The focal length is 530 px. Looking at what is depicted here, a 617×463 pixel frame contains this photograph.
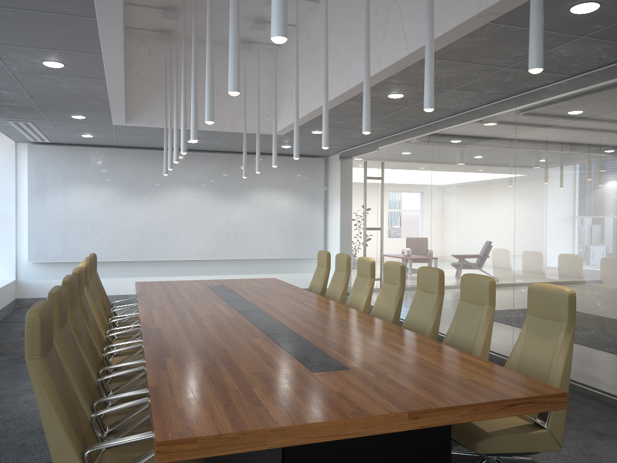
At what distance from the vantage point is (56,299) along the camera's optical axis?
3.53m

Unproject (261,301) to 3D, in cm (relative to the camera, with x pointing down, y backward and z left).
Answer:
(85, -654, 58)

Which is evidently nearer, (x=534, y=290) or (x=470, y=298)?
(x=534, y=290)

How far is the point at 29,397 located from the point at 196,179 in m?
7.28

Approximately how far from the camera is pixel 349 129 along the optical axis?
938cm

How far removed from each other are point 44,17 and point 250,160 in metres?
8.40

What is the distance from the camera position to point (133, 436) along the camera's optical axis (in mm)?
2880

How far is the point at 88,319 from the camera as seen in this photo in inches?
200

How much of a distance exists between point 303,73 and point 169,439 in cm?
677

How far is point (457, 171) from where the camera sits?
26.6 feet

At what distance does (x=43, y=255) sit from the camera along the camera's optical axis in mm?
11283

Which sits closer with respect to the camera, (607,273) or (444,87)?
(607,273)

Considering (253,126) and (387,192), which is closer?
(253,126)

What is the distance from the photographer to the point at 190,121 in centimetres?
928

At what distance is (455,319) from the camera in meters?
4.99

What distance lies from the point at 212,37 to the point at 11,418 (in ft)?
13.0

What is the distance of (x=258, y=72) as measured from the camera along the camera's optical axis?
8310 millimetres

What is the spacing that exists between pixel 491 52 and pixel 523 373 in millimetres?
2982

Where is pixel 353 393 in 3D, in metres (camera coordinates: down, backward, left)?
(0.92, -3.03, -0.25)

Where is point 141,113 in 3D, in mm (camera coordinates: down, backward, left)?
(-1988, -9018, 2822)

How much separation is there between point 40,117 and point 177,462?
7151mm

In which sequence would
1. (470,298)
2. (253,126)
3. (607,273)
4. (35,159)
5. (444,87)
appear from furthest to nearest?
1. (35,159)
2. (253,126)
3. (444,87)
4. (607,273)
5. (470,298)

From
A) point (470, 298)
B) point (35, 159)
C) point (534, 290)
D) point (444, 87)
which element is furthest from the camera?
point (35, 159)
